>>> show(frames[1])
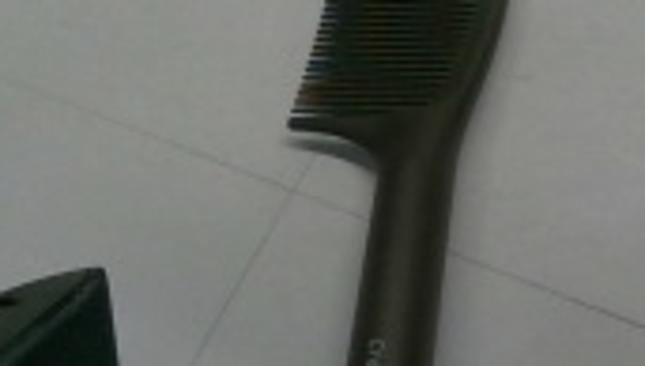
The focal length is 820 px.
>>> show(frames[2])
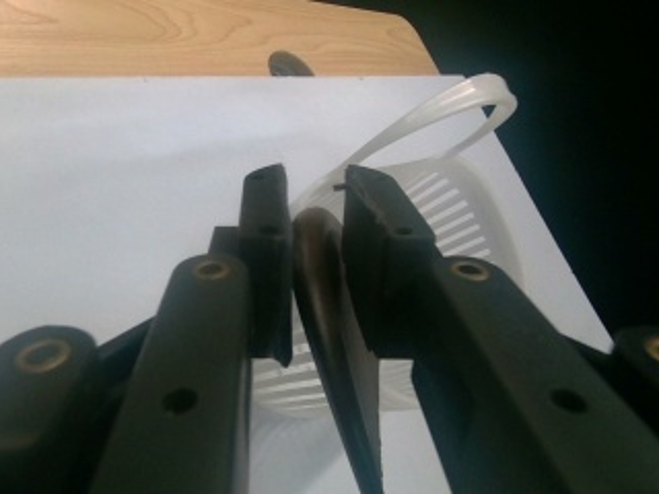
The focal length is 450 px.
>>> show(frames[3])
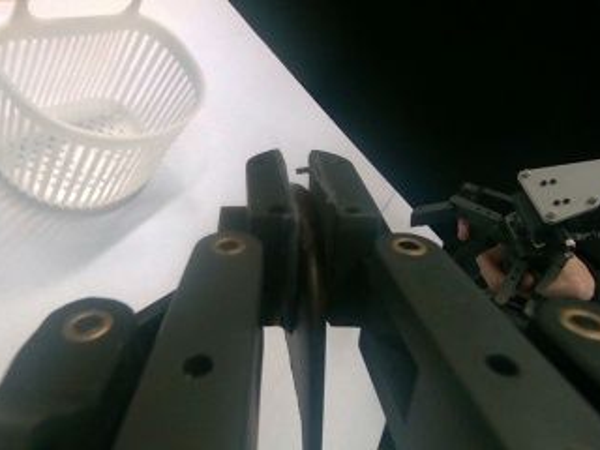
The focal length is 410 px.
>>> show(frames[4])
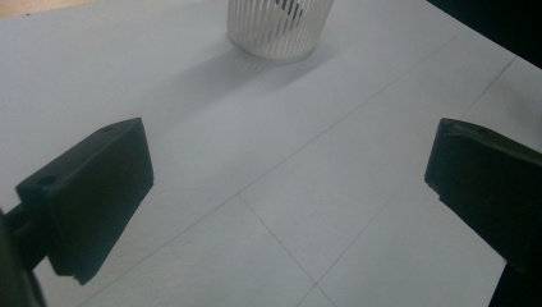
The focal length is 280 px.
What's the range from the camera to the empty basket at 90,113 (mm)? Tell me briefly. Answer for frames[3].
About 324 millimetres.
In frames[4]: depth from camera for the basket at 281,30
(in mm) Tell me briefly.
Maybe 297 millimetres.
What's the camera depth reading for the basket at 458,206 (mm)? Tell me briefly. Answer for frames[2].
It's 242 millimetres away.
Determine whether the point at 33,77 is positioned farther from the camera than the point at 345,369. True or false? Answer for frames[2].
true
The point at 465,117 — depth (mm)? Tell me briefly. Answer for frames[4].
361 millimetres or so.
